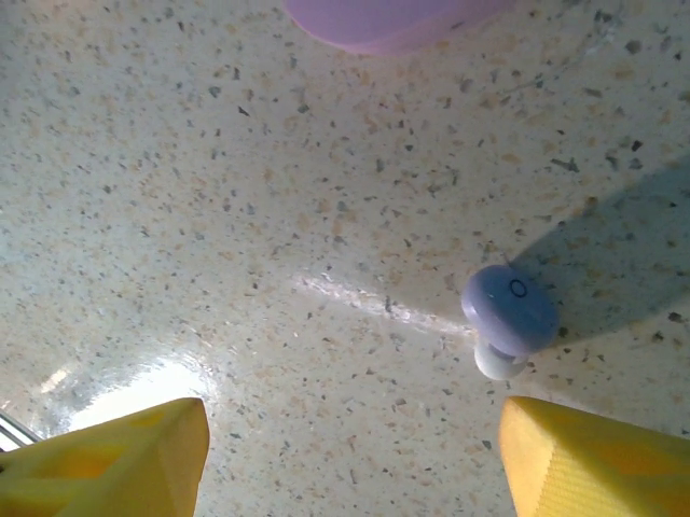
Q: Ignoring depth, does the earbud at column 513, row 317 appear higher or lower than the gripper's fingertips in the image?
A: higher
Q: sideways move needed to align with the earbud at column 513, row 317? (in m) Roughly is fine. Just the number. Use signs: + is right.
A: 0.03
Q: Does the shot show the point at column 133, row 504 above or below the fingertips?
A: below
